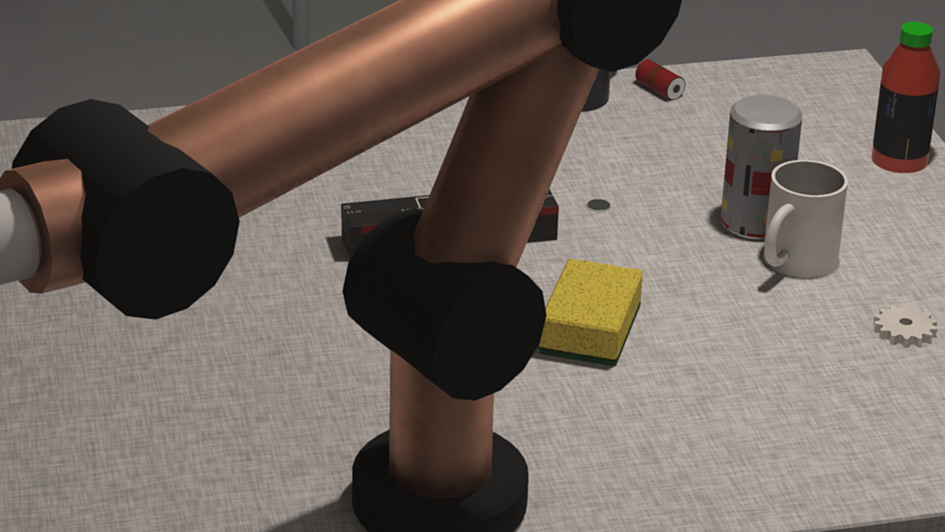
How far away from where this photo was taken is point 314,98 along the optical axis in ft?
5.12

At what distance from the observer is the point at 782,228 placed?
7.067 ft

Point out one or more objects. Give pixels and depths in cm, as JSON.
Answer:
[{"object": "can", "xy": [756, 159], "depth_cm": 217.8}, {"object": "mug", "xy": [805, 218], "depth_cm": 213.8}]

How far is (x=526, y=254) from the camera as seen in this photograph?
219.3 centimetres

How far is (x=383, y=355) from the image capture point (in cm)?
204.4

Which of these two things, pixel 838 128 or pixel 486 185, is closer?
pixel 486 185

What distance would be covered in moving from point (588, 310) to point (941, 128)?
1962 millimetres

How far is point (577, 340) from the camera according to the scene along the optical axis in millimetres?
2033

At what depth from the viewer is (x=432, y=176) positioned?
7.594 ft

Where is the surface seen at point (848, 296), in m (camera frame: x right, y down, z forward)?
(0.338, 0.027, 2.144)

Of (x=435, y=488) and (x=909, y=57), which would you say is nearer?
(x=435, y=488)

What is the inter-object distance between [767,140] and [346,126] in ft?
2.26

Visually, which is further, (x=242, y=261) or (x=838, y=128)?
(x=838, y=128)

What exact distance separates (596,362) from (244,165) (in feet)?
1.92

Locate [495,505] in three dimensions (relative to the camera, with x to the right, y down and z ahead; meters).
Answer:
(0.017, 0.181, 1.808)

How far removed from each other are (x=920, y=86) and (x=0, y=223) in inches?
43.77

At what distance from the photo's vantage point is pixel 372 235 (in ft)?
5.80

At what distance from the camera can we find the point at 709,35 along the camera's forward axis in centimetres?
414.8
